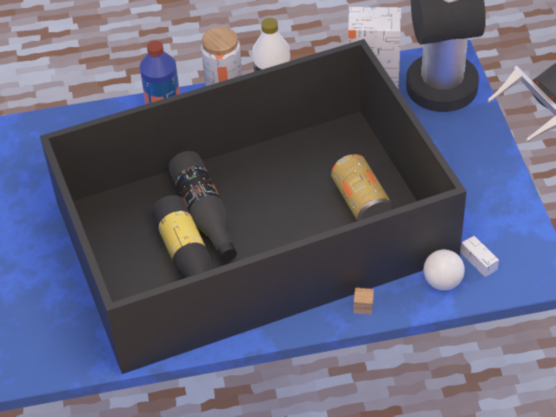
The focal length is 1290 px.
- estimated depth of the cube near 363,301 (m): 2.10
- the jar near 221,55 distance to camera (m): 2.37
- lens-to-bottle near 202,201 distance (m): 2.21
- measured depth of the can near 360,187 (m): 2.21
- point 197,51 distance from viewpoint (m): 3.67
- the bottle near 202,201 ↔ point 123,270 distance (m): 0.18
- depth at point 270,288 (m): 2.05
